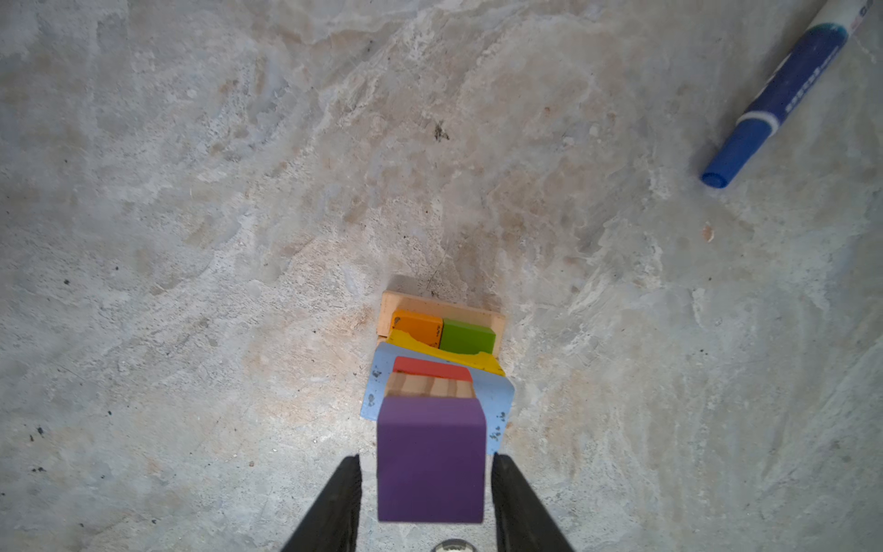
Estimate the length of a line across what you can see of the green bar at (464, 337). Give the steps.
True size ≈ 3.0 cm
Opposite edges: (441, 334), (494, 343)
Size in pixels = √((494 - 441)² + (343 - 334)²) = 54 px
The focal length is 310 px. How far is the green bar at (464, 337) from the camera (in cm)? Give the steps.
Depth = focal length · true size / size in pixels = 310 · 3.0 / 54 = 17.2 cm
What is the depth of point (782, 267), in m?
0.195
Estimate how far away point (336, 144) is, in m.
0.187
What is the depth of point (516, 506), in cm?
7.1
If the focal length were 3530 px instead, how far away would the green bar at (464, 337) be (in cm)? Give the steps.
Depth = focal length · true size / size in pixels = 3530 · 3.0 / 54 = 196.1 cm
